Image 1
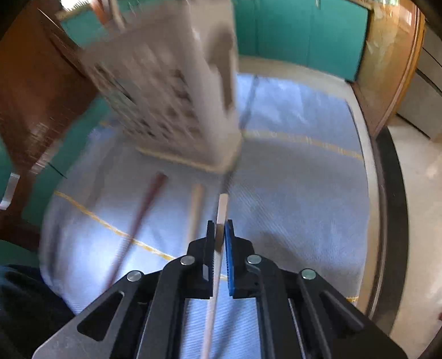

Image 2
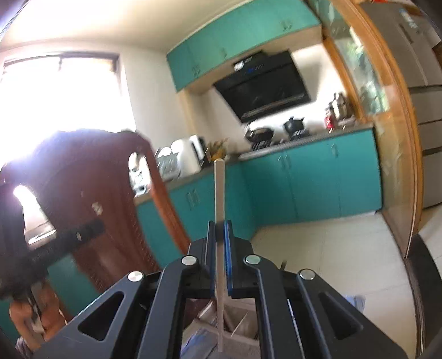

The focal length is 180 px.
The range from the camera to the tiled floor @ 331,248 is 1.030 m.
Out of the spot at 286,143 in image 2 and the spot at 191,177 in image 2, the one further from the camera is the spot at 286,143 in image 2.
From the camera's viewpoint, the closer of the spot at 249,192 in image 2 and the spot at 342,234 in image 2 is the spot at 342,234 in image 2.
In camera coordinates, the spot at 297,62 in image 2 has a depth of 1.532 m.
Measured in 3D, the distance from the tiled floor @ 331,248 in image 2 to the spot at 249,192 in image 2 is 0.936 m.
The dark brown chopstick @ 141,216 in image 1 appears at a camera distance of 0.177 m.
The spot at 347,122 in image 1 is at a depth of 0.207 m.
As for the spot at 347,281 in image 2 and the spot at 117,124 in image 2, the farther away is the spot at 117,124 in image 2.
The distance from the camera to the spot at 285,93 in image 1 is 0.247 m.
